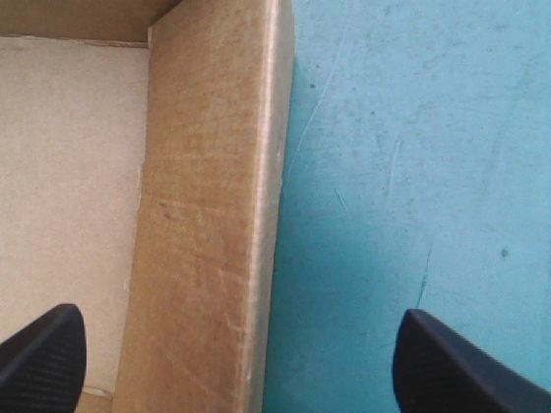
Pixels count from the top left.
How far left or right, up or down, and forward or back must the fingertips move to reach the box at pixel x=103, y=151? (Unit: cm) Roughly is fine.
left 7 / up 1 / forward 15

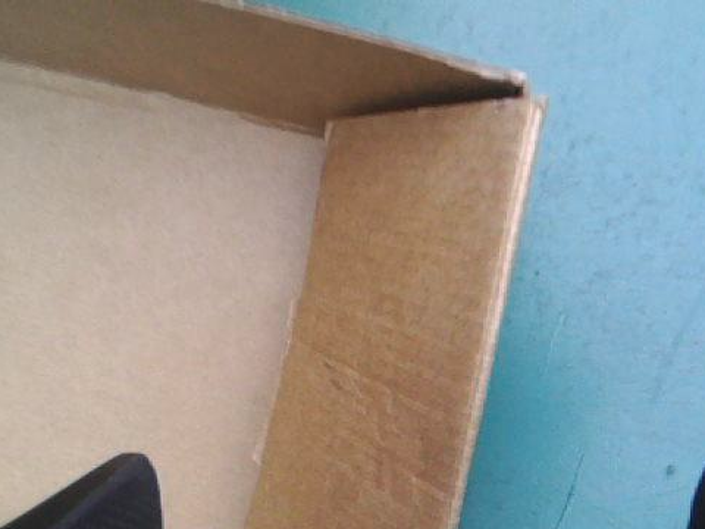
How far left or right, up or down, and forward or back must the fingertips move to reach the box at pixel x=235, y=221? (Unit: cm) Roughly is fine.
left 7 / up 1 / forward 17

